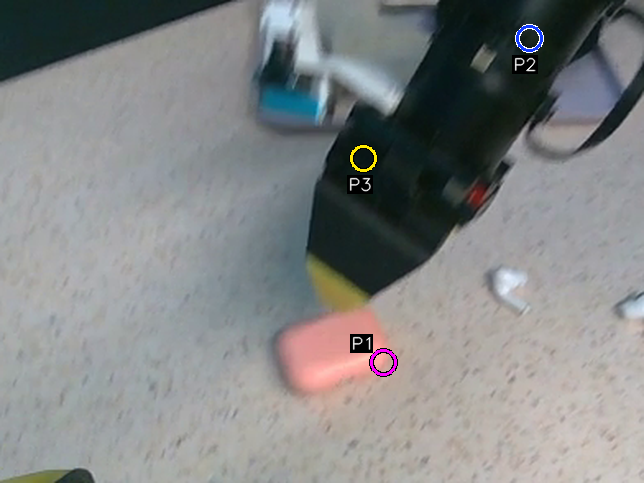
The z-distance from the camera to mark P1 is 35.1cm.
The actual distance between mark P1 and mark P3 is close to 12.7cm.
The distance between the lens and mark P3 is 27.7cm.
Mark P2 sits 25.4cm from the camera.
